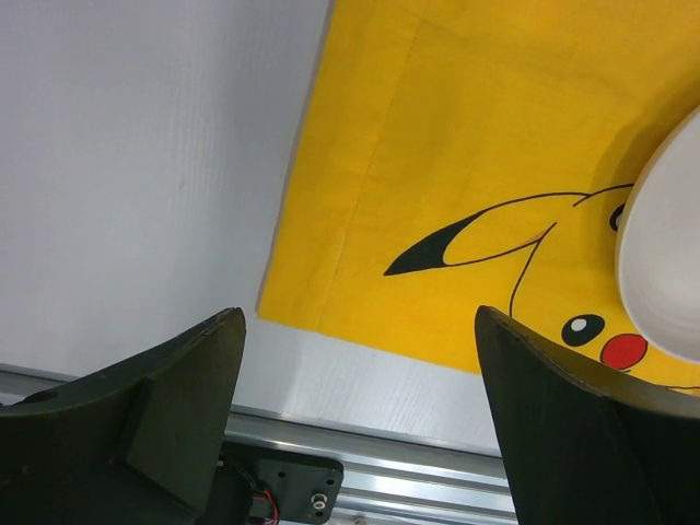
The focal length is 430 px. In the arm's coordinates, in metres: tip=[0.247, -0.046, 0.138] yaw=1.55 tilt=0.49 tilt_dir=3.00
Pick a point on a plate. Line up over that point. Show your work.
Plate: pixel (657, 265)
Spot straight below the gripper: (347, 220)
Gap right in the picture: about 0.202 m
Gap up in the picture: about -0.032 m
Picture right, in the arm's axes = (cos(yaw), sin(yaw)) = (cos(1.55), sin(1.55)) = (0.021, 1.000)
Picture up, in the arm's axes = (-sin(yaw), cos(yaw)) = (-1.000, 0.021)
Move = gap right * picture right + gap up * picture up = 0.202 * (0.021, 1.000) + (-0.032) * (-1.000, 0.021) = (0.036, 0.201) m
New position = tip + move = (0.247, -0.046) + (0.036, 0.201) = (0.283, 0.155) m
Distance to move = sqrt(0.036^2 + 0.201^2) = 0.204 m
Lined up to begin with (within 0.02 m)? 0.204 >= 0.02, so no
